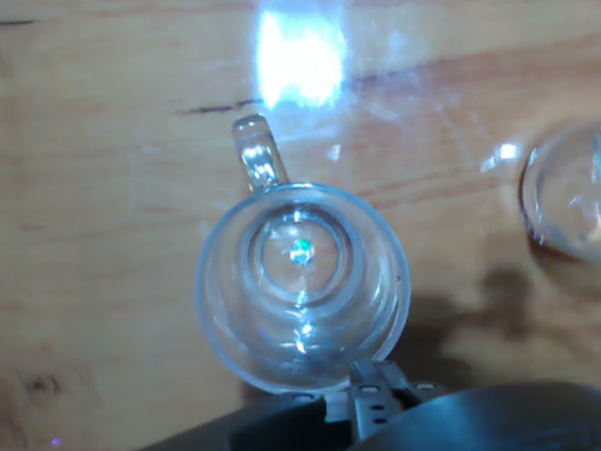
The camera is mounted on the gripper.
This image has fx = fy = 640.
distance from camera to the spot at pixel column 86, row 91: 0.392 m
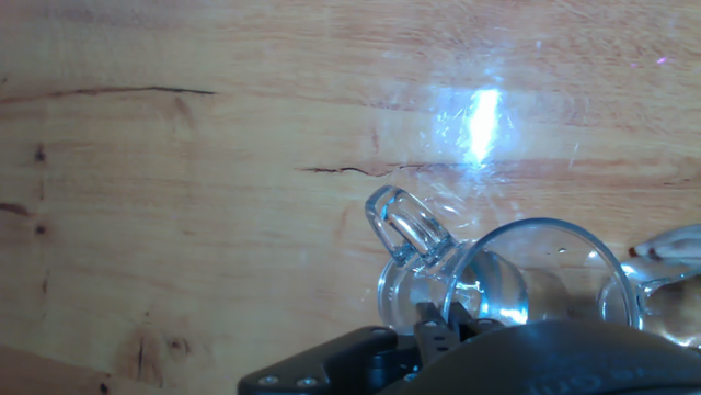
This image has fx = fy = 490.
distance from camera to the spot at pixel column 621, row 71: 0.364 m
